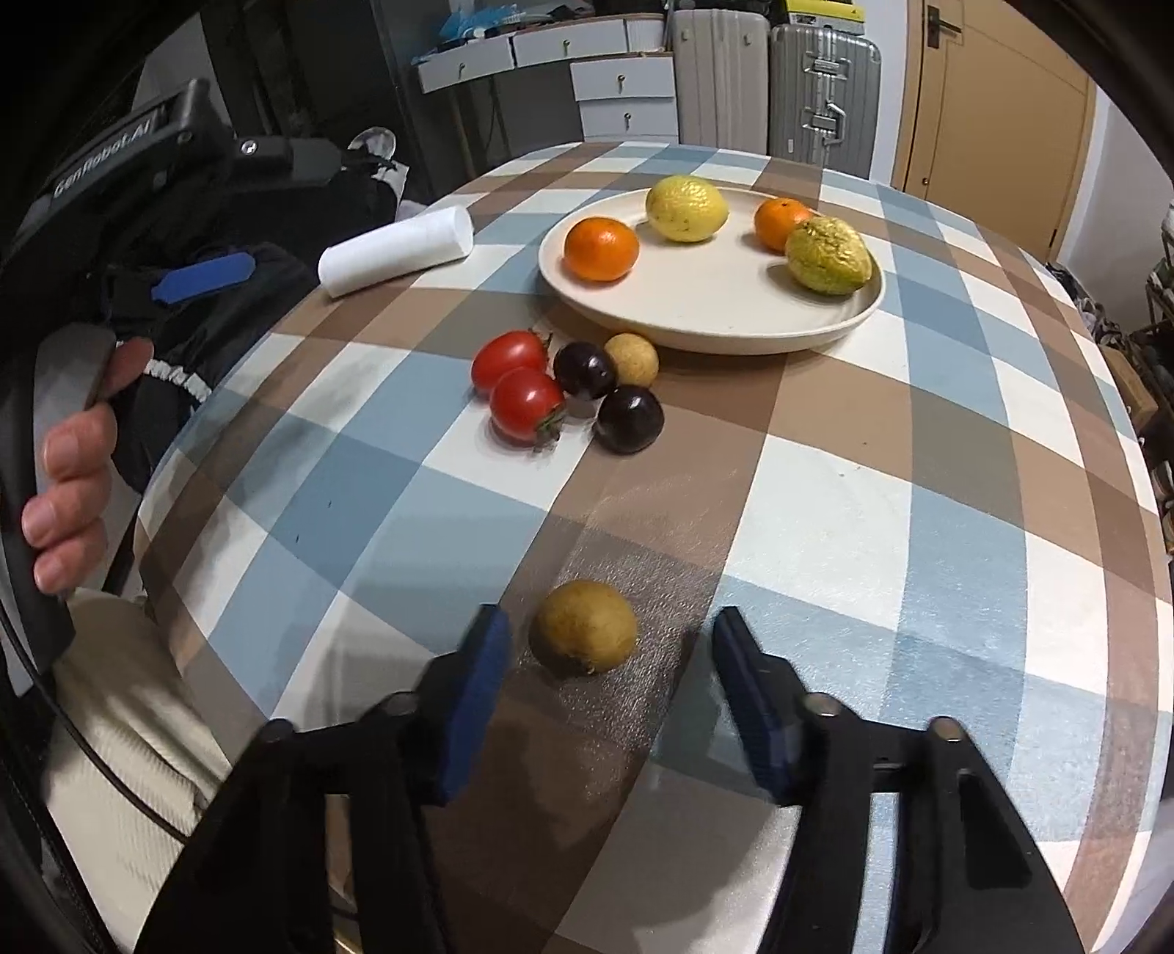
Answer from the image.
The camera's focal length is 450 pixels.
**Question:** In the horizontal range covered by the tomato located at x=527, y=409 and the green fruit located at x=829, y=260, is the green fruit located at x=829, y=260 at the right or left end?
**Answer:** right

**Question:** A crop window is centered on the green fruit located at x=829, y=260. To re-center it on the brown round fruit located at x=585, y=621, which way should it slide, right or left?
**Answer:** left

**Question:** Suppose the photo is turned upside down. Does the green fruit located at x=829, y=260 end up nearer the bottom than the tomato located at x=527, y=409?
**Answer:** yes

